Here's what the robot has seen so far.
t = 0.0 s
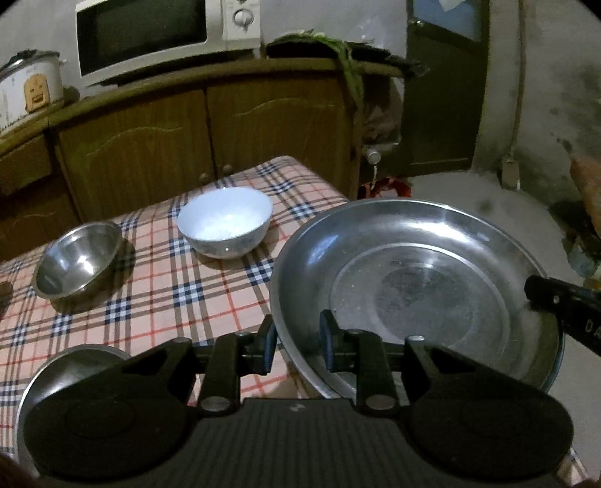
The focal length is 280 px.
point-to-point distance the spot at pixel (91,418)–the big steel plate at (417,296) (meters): 0.214
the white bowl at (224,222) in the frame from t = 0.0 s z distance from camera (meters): 0.403
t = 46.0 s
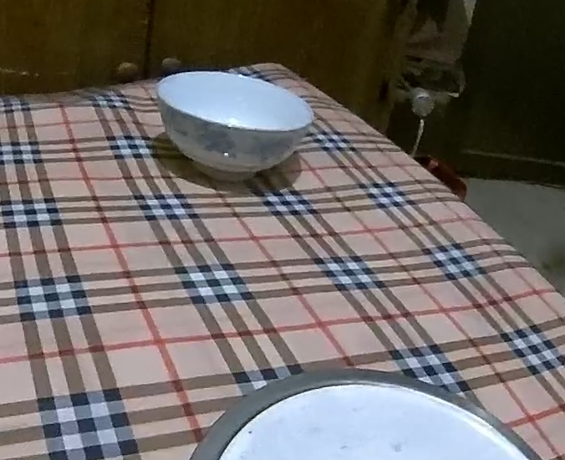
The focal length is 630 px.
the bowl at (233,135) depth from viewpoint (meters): 0.470
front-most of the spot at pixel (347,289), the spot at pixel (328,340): spot at pixel (328,340)
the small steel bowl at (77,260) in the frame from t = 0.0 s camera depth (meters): 0.346
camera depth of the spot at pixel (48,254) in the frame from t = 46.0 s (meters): 0.379
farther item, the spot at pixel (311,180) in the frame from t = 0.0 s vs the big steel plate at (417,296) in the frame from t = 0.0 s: spot at pixel (311,180) in the frame from t = 0.0 s
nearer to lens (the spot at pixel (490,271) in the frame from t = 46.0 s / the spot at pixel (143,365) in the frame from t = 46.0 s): spot at pixel (143,365) in the frame from t = 46.0 s
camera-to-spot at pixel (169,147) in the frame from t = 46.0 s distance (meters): 0.552
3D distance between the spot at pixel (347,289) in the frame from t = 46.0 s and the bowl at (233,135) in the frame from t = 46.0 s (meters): 0.146
